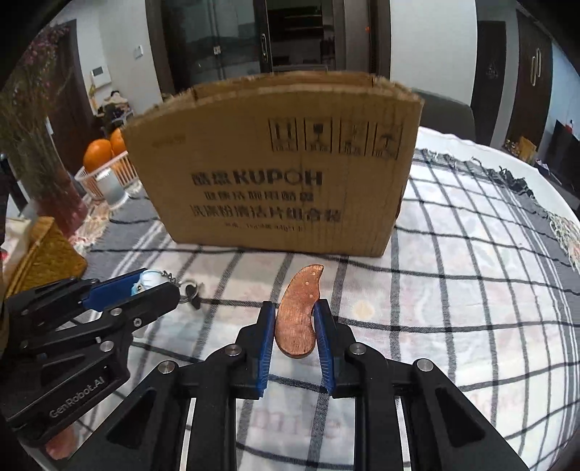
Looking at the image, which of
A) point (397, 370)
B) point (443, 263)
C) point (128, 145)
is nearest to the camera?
point (397, 370)

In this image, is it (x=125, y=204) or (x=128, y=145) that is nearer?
(x=128, y=145)

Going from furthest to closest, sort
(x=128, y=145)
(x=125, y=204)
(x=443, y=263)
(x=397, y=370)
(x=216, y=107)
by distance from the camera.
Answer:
(x=125, y=204), (x=443, y=263), (x=128, y=145), (x=216, y=107), (x=397, y=370)

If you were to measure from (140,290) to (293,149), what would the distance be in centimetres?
13.3

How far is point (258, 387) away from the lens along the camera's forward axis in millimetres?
64

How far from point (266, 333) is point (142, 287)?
88mm

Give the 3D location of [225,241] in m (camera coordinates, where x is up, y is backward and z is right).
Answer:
(0.008, -0.220, -0.069)

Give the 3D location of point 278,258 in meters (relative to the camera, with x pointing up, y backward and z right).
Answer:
(-0.009, -0.215, -0.015)

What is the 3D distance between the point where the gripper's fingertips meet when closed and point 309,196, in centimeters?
8.3

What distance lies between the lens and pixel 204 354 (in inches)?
6.11

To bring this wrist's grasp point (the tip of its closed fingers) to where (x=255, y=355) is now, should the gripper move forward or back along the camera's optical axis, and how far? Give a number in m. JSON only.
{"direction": "back", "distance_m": 0.054}

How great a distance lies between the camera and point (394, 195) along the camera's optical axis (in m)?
0.146

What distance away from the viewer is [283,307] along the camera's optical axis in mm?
116

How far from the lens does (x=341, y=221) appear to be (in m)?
0.176

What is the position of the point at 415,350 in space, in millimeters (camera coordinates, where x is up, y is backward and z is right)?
(-80, -144, 96)

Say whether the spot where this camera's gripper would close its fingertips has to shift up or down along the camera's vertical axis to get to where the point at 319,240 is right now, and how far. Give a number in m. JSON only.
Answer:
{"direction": "up", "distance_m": 0.045}

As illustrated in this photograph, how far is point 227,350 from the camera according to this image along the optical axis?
0.247 feet

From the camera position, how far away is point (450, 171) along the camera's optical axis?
0.316m

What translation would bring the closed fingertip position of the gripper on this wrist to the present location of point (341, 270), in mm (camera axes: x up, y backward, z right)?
(17, -71, 43)

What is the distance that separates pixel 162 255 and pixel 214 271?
0.258ft

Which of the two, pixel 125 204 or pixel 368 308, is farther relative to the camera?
pixel 125 204

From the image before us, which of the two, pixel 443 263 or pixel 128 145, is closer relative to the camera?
pixel 128 145

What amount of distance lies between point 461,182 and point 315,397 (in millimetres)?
390

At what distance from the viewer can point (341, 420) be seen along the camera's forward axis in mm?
118

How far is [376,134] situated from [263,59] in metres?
1.462

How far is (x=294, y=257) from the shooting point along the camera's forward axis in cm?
21.4

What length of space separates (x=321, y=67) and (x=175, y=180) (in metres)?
3.239
